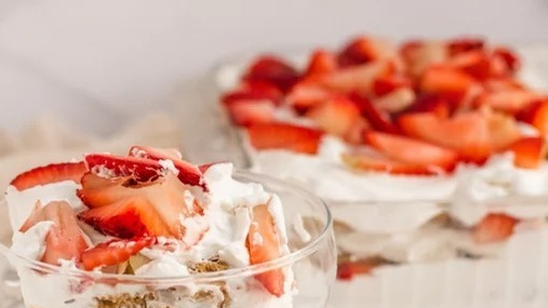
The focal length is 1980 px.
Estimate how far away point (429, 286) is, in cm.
68.8
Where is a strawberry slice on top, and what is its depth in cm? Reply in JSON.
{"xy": [139, 209], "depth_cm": 57.7}
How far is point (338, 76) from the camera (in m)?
0.805
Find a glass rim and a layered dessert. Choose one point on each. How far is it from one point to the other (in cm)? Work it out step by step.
Glass rim: pixel (190, 277), depth ~ 56.6 cm
Layered dessert: pixel (148, 257), depth ~ 57.6 cm
Gap across the image ~ 1.3 cm
Depth gap = 57.6 - 56.6 = 1.0 cm
Distance = sqrt(gap across the image**2 + depth gap**2) = sqrt(1.3**2 + 1.0**2) = 1.6 cm
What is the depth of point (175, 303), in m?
0.572
